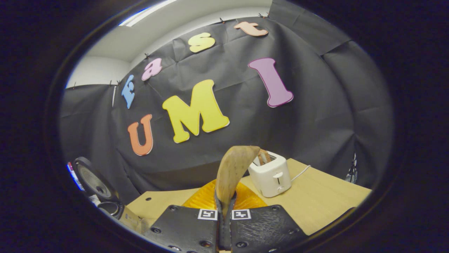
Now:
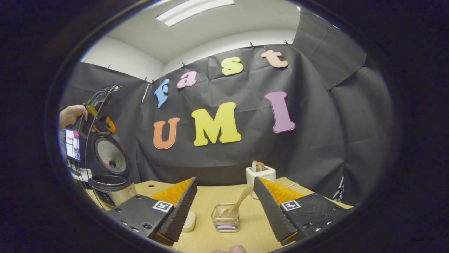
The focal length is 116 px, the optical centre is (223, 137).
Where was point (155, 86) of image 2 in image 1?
[121, 87]
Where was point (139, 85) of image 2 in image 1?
[105, 91]
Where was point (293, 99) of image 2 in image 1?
[283, 66]
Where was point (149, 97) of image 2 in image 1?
[118, 101]
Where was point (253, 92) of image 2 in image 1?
[231, 64]
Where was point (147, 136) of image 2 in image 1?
[126, 144]
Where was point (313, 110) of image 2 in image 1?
[309, 78]
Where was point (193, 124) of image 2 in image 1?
[167, 117]
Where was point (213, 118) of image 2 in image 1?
[188, 104]
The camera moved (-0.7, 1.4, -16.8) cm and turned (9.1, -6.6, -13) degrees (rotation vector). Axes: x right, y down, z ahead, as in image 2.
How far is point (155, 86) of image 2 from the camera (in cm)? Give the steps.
Same point in image 1: (121, 87)
Lens distortion: too large to triangulate
Depth by eye ~ 116.8 cm
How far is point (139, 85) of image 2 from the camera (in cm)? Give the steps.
Same point in image 1: (105, 91)
Lens distortion: too large to triangulate
Depth by eye ~ 106.7 cm
